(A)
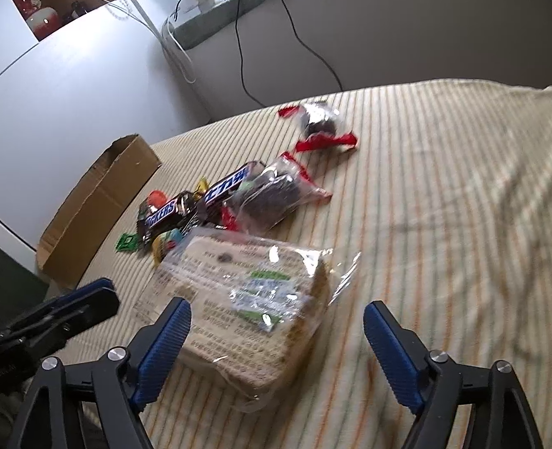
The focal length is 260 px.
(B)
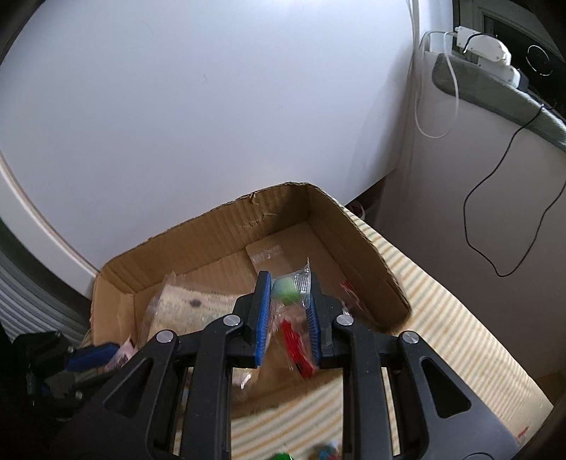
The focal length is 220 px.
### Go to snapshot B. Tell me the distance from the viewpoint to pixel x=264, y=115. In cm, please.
That's 21.5 cm.

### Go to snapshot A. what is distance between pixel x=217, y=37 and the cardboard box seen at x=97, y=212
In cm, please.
Estimated: 50.8 cm.

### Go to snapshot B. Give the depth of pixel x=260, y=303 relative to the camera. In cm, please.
The depth is 8.8 cm.

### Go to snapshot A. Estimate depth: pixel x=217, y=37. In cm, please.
Pixel x=217, y=37 sits about 50.8 cm away.

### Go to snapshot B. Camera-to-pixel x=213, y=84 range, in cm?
Around 16.2 cm.

